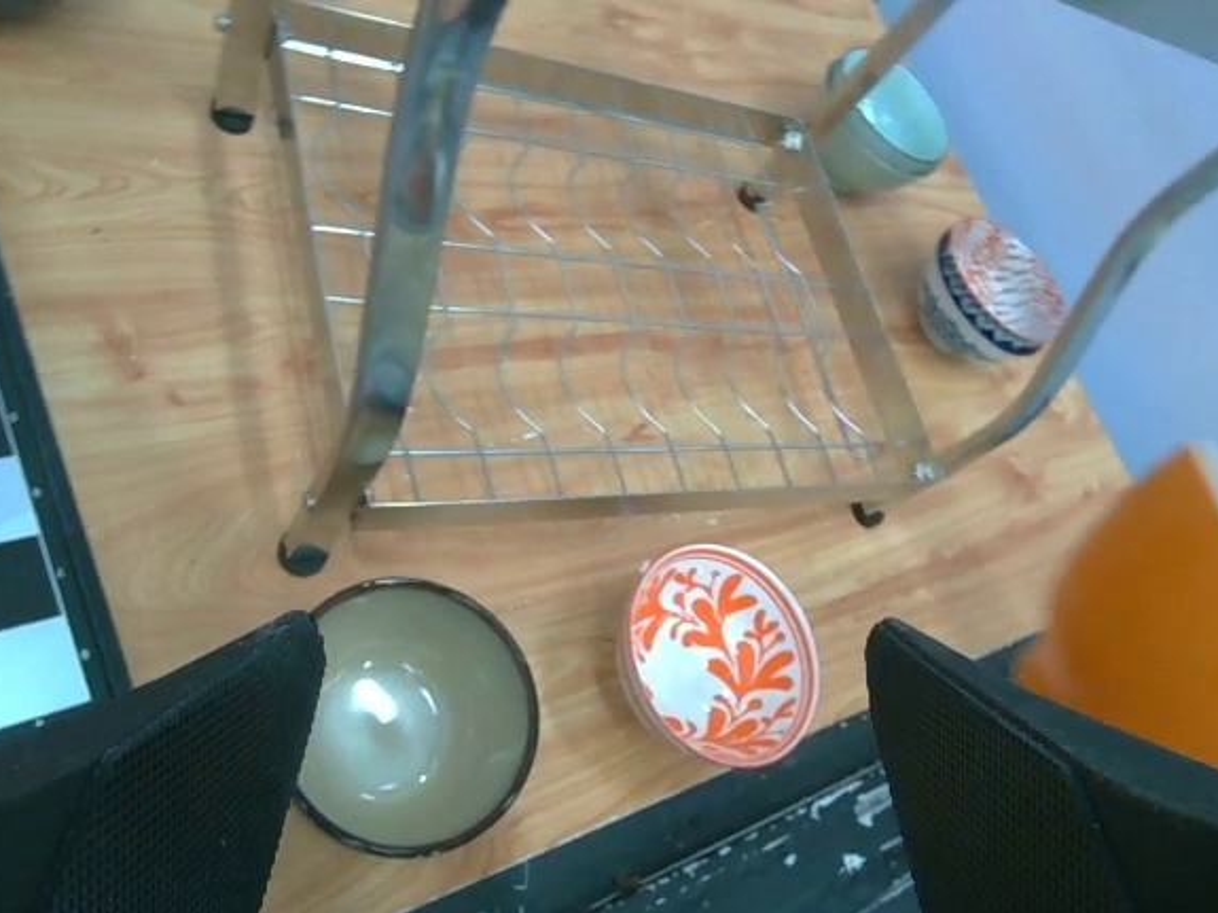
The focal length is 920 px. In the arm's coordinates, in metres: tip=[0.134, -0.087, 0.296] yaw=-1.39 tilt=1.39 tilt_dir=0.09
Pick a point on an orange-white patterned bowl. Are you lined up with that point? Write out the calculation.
Orange-white patterned bowl: pixel (719, 640)
Going straight down, the gripper lands at: (271, 848)
Error right in the image ~ 0.213 m
Error up in the image ~ 0.126 m
Image right, in the arm's axes = (cos(yaw), sin(yaw)) = (cos(-1.39), sin(-1.39)) = (0.180, -0.984)
Image up, in the arm's axes = (-sin(yaw), cos(yaw)) = (0.984, 0.180)
Move = error right * image right + error up * image up = 0.213 * (0.180, -0.984) + 0.126 * (0.984, 0.180) = (0.162, -0.187) m
New position = tip + move = (0.134, -0.087) + (0.162, -0.187) = (0.296, -0.274) m
Length of the move = sqrt(0.162**2 + (-0.187)**2) = 0.247 m
Lined up (within 0.02 m)? 0.247 >= 0.02, so no
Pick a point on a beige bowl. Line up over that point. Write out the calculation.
Beige bowl: pixel (424, 731)
Going straight down, the gripper lands at: (271, 848)
Error right in the image ~ 0.056 m
Error up in the image ~ 0.054 m
Image right, in the arm's axes = (cos(yaw), sin(yaw)) = (cos(-1.39), sin(-1.39)) = (0.180, -0.984)
Image up, in the arm's axes = (-sin(yaw), cos(yaw)) = (0.984, 0.180)
Move = error right * image right + error up * image up = 0.056 * (0.180, -0.984) + 0.054 * (0.984, 0.180) = (0.063, -0.045) m
New position = tip + move = (0.134, -0.087) + (0.063, -0.045) = (0.197, -0.132) m
Length of the move = sqrt(0.063**2 + (-0.045)**2) = 0.077 m
Lined up before the move (within 0.02 m)? 0.077 >= 0.02, so no
